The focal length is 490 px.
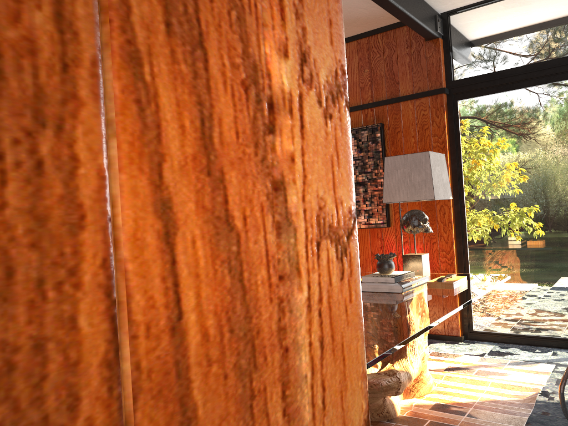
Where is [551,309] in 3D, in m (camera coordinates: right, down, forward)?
(1.91, 0.69, 3.50)

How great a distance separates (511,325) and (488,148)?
4.37 ft

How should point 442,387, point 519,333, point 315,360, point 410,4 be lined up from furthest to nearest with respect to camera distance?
point 519,333 > point 410,4 > point 442,387 > point 315,360

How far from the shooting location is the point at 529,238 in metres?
3.58

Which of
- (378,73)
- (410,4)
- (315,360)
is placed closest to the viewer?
(315,360)

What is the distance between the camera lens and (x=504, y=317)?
3.69 m

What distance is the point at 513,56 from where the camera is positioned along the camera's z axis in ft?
11.8

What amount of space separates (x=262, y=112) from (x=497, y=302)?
393 centimetres

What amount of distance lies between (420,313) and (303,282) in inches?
71.8

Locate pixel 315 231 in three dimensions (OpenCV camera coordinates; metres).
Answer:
(0.01, 0.01, 0.23)

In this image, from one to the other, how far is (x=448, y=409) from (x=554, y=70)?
2430 mm

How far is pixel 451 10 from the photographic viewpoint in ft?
12.6

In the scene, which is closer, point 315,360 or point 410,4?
point 315,360

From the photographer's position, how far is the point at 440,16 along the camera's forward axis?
388 centimetres

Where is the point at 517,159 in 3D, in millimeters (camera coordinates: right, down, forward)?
(1711, -393, 3608)

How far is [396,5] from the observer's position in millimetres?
3191

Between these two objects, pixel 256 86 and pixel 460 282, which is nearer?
pixel 256 86

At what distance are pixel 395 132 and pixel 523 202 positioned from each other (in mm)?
1123

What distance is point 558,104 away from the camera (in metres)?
3.44

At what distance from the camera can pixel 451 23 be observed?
3.85 meters

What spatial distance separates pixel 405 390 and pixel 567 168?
1.96m

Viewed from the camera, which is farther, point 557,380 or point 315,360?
point 557,380

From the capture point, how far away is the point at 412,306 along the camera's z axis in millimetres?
2083
